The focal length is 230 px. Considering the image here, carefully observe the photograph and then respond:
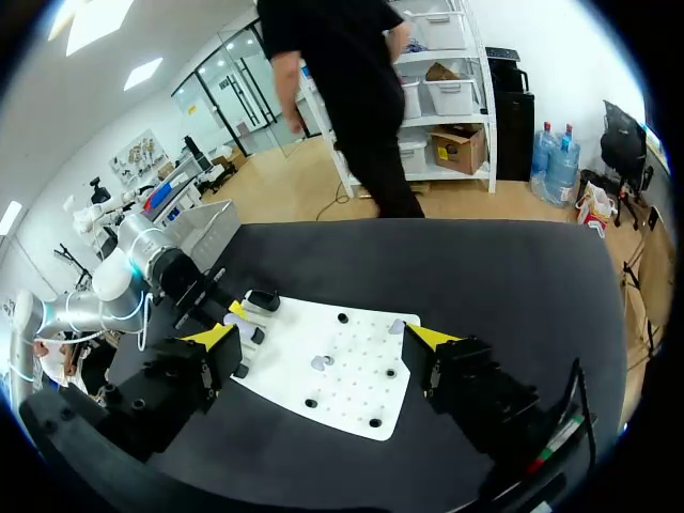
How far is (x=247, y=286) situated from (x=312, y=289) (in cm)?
14.8

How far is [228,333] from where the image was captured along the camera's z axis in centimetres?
9.2

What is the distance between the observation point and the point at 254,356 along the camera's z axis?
29.9 centimetres

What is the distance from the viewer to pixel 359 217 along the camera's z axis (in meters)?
1.640

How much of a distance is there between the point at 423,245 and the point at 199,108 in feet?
16.707

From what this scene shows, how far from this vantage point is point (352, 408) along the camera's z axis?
0.208 meters

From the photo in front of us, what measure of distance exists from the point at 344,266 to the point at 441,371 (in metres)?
0.301

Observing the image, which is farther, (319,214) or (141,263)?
(319,214)

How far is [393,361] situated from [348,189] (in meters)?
1.691

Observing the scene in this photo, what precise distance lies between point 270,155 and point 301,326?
378.2 centimetres

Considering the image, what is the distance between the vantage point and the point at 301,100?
117.86 inches

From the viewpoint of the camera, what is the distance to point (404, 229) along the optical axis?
1.210 feet

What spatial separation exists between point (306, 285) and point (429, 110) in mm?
1395

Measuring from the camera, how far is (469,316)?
0.758ft

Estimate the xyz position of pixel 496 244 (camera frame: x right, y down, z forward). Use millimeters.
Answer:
(255, -8, 275)

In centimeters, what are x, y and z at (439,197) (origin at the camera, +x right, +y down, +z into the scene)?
(80.2, -37.6, 146.6)

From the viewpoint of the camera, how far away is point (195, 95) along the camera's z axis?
125.31 inches

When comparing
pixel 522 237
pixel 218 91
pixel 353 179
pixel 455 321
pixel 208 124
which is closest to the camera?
pixel 455 321

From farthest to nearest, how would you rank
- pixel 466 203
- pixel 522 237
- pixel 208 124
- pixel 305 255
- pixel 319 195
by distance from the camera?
pixel 208 124 → pixel 319 195 → pixel 466 203 → pixel 305 255 → pixel 522 237

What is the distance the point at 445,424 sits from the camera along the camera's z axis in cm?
16.0

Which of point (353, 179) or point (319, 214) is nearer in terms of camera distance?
point (353, 179)

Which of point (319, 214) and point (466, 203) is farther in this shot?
point (319, 214)

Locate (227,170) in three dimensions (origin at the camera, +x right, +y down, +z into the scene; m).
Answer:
(-1.848, -1.436, 3.651)
